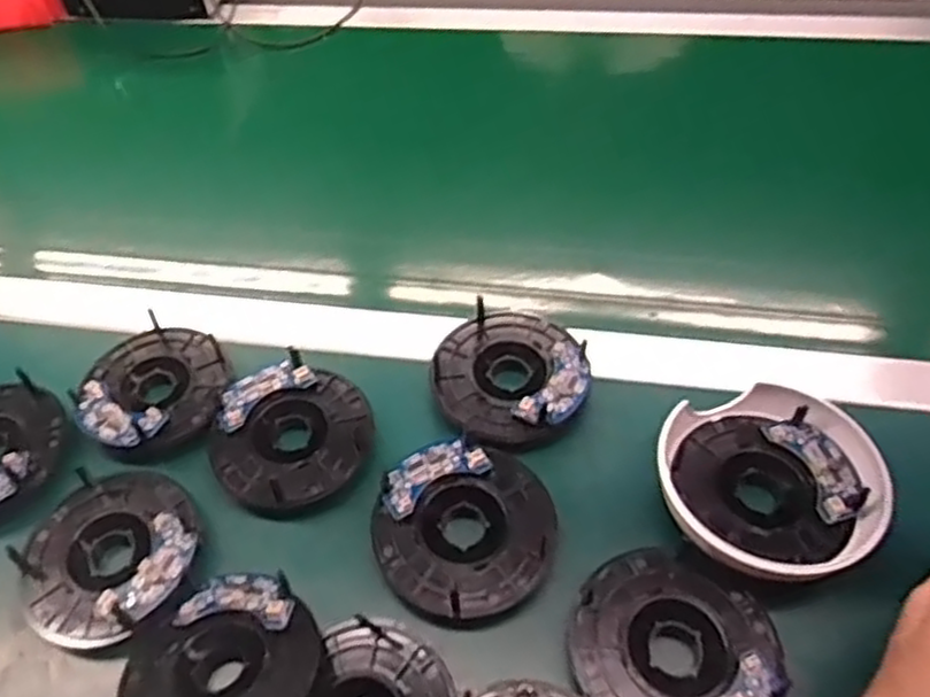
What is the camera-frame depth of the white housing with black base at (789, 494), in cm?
45.1
